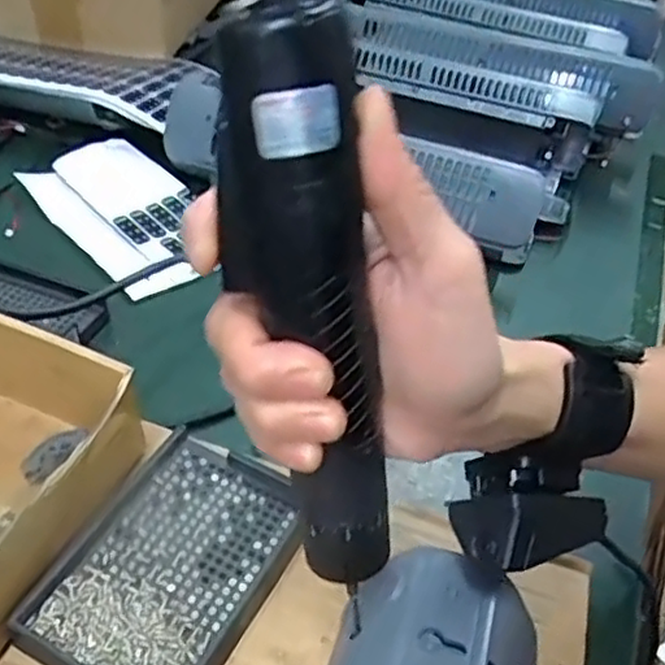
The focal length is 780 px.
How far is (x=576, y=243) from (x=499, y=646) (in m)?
0.437

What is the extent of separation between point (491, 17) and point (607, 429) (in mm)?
636

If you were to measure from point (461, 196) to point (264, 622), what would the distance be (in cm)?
34.8

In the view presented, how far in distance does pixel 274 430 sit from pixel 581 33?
0.683 meters

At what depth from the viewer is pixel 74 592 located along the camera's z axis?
1.175ft

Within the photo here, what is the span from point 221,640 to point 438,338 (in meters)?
0.197

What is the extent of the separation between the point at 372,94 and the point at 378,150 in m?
0.015

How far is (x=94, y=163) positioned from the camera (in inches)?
25.14

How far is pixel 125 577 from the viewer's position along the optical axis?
0.367 metres

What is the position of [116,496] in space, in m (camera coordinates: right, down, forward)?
(-0.112, 0.085, 0.398)

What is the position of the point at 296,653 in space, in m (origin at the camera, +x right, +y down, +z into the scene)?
(-0.017, 0.154, 0.364)

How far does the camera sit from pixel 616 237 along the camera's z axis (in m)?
0.663

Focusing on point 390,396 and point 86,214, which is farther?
point 86,214

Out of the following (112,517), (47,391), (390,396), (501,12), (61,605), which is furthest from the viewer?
(501,12)

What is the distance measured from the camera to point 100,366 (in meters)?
0.394

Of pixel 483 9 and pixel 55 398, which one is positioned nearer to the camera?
pixel 55 398

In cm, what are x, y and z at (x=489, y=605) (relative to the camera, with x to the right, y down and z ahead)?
(6.2, 10.9, 30.6)

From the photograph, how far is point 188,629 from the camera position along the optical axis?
351 millimetres

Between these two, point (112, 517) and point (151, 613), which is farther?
point (112, 517)

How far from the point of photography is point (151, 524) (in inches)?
15.37

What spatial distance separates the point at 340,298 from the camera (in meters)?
0.243

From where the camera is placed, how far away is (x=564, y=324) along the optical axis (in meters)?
0.697

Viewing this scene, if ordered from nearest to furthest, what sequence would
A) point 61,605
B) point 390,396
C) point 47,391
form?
point 390,396 < point 61,605 < point 47,391
